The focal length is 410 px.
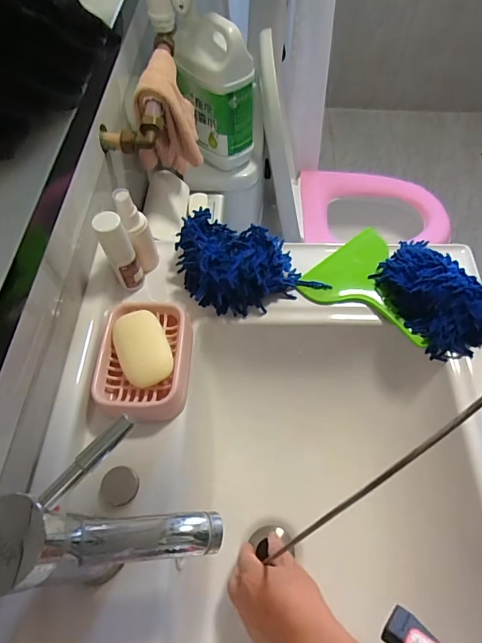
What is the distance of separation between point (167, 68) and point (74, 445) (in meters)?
0.49

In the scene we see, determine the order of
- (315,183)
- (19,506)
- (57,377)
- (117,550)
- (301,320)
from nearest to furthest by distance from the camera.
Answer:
1. (19,506)
2. (117,550)
3. (57,377)
4. (301,320)
5. (315,183)

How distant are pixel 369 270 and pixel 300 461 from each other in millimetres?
262

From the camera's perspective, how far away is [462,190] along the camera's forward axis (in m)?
1.69

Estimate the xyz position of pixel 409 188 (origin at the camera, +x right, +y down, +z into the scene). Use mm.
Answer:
(473, -373, 1111)

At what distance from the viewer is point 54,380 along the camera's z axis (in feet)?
1.40

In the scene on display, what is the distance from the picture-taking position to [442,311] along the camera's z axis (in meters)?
0.45

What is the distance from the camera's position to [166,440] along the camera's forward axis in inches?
16.99

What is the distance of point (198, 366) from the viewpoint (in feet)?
1.68

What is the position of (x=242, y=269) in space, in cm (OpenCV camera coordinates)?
(0.3, -5.9, 46.2)

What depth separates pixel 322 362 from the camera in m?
0.52

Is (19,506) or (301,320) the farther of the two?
(301,320)

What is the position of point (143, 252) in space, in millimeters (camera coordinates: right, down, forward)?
(-117, -83, 500)

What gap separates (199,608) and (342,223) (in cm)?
102.2

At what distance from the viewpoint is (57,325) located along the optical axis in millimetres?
440

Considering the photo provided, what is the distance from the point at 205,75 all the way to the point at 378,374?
1.643 ft

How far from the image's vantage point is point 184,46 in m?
0.63

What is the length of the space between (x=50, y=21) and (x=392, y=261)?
0.41 meters

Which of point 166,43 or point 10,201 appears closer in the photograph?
point 10,201

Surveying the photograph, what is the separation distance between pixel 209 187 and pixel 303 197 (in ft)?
1.50

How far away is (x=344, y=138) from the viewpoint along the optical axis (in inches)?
74.55

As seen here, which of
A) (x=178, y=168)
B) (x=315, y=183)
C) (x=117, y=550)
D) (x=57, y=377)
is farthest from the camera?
(x=315, y=183)
